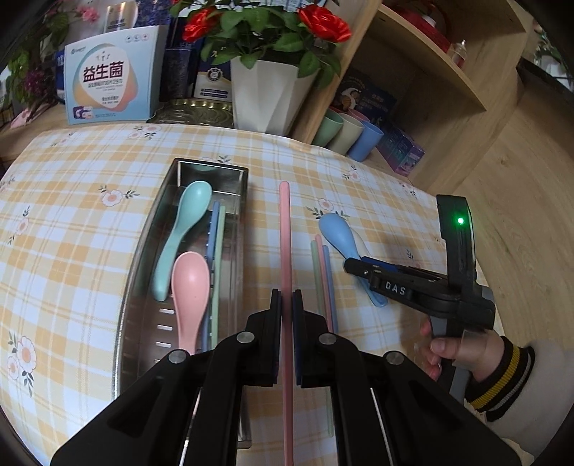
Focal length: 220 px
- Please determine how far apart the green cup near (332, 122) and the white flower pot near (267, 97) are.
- approx 14.5 centimetres
